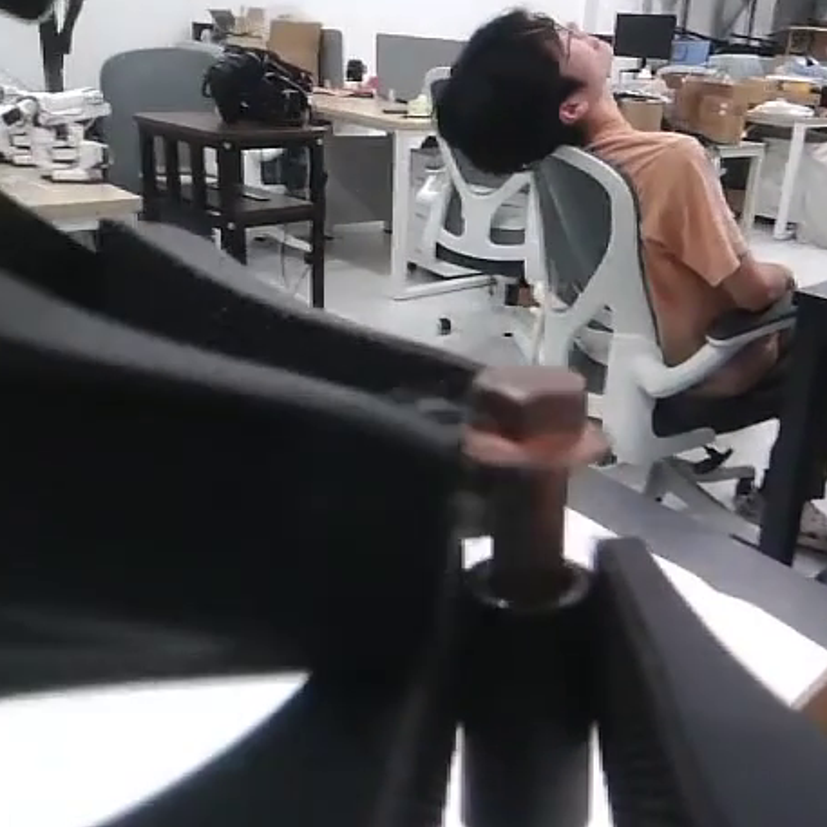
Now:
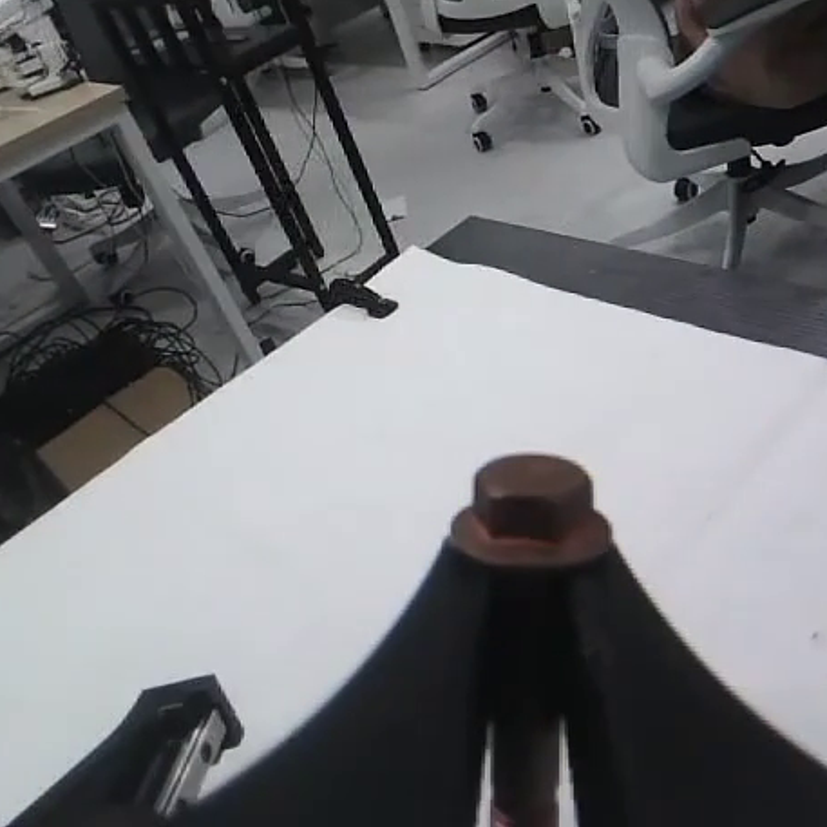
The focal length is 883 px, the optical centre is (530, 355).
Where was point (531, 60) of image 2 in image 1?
[502, 306]
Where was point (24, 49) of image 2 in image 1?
[65, 139]
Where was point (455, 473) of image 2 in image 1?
hidden
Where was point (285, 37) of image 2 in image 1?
[300, 209]
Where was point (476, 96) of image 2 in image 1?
[444, 320]
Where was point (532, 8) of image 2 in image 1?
[520, 263]
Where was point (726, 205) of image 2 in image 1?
[641, 480]
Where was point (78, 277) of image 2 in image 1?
hidden
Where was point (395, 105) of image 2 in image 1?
[368, 304]
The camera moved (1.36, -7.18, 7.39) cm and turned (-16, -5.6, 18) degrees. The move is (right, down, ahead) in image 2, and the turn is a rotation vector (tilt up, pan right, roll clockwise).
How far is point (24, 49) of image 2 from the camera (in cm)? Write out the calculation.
Match in image 1: (65, 139)
Lens distortion: small
Without the rotation = (65, 139) rotated by (16, 5.6, -18) degrees = (51, 30)
Parallax in x = 51 − 24 = 27 px
Pixels from centre = 51 − 530 = -479 px
Depth = (focal length × move right − pixels from centre × move ahead) ÷ parallax = (883 × 1.36 − (-479) × 7.39) ÷ 27 = (1200.88 − (-3539.81)) ÷ 27 = 4740.69 ÷ 27 = 175.6 cm
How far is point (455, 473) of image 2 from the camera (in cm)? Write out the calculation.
Match in image 1: hidden, so can't triangulate
Depth by eye ≈ 54.8 cm
